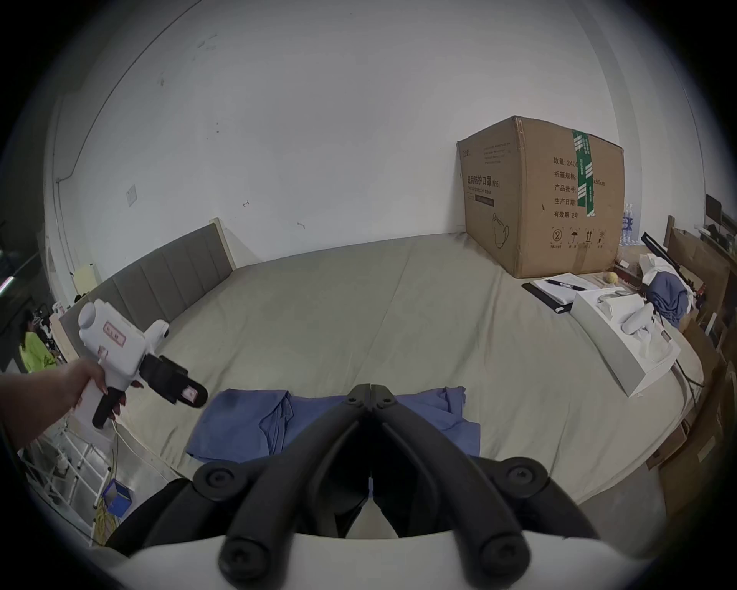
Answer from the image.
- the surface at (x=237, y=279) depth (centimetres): 110.1
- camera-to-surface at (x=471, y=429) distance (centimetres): 23.6
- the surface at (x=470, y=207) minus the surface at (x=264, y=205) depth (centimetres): -18.1
